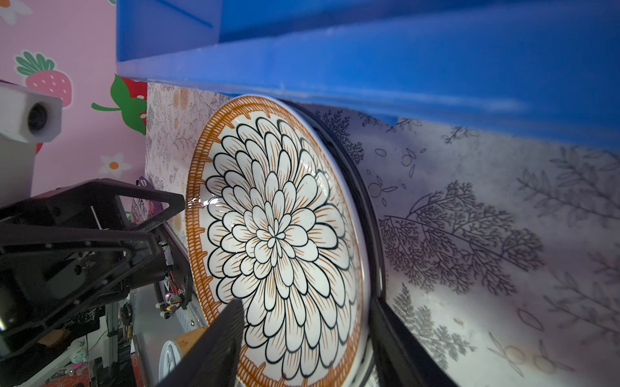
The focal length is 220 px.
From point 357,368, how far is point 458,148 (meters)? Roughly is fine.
Approximately 0.12 meters

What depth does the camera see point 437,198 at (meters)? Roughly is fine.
Approximately 0.12 meters

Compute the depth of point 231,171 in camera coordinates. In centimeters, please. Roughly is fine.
Approximately 20 centimeters

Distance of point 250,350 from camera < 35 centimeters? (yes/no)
Yes

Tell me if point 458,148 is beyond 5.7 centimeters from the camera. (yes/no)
Yes

